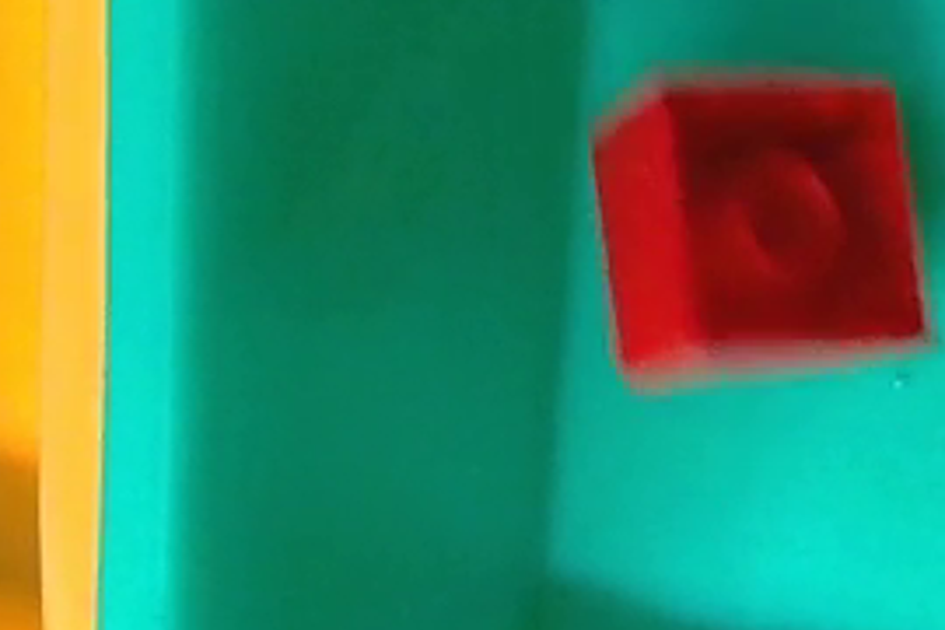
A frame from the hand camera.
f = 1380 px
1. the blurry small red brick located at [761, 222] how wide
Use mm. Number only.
34
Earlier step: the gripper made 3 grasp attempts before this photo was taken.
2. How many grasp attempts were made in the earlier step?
The gripper made 3 grasp attempts.
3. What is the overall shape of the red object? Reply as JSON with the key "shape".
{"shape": "block"}
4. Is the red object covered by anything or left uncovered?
The red object is uncovered and in plain view.
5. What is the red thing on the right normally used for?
Building things in play
